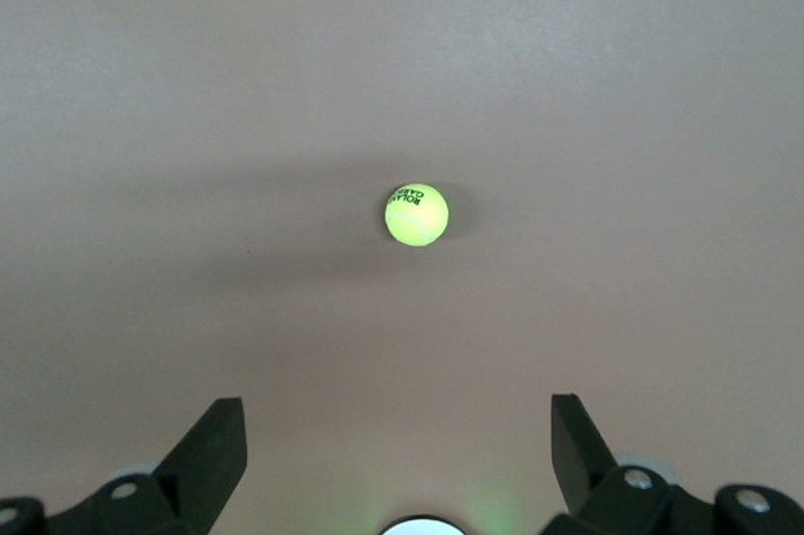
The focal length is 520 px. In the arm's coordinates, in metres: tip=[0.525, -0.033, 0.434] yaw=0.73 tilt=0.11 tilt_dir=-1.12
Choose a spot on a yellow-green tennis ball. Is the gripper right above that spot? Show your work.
Yellow-green tennis ball: pixel (416, 212)
Going straight down, the gripper lands at: (430, 187)
Error right in the picture ~ -0.014 m
Error up in the picture ~ -0.023 m
Picture right, in the arm's axes = (cos(yaw), sin(yaw)) = (cos(0.73), sin(0.73)) = (0.745, 0.667)
Picture up, in the arm's axes = (-sin(yaw), cos(yaw)) = (-0.667, 0.745)
Move = error right * picture right + error up * picture up = -0.014 * (0.745, 0.667) + (-0.023) * (-0.667, 0.745) = (0.005, -0.026) m
Goal = tip + move = (0.525, -0.033) + (0.005, -0.026) = (0.530, -0.059) m
Distance to move = sqrt(0.005**2 + (-0.026)**2) = 0.026 m
Lined up (within 0.02 m)? 0.026 >= 0.02, so no
